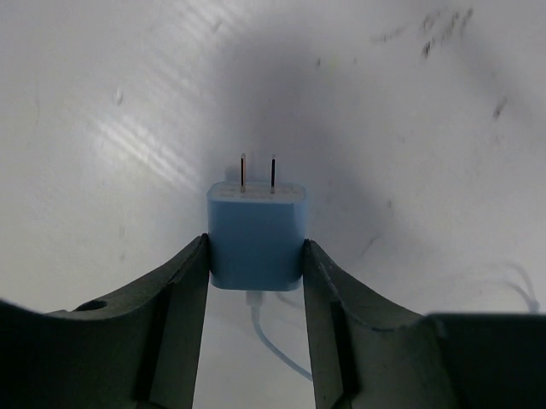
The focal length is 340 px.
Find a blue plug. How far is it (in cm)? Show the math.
Pixel: (257, 217)
Opposite edges: (208, 222), (305, 222)
Size in the image = 305 - 208 = 97 px
Physical size ≈ 3.9 cm
Distance = focal length × physical size / size in the image = 340 × 3.9 / 97 = 13.7 cm
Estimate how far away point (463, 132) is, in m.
0.157
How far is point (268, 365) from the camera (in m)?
0.210
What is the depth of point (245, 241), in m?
0.135
